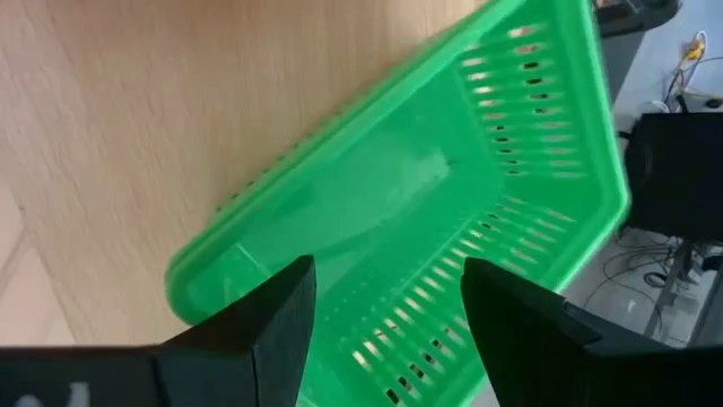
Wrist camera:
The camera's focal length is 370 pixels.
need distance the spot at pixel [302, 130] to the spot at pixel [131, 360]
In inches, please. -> ~5.1 in
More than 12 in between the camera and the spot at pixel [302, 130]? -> no
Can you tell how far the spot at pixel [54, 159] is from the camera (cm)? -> ~11.5 cm
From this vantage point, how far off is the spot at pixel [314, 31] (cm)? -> ~14.7 cm
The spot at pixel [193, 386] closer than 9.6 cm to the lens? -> yes
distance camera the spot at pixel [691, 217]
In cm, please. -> ~173.5 cm
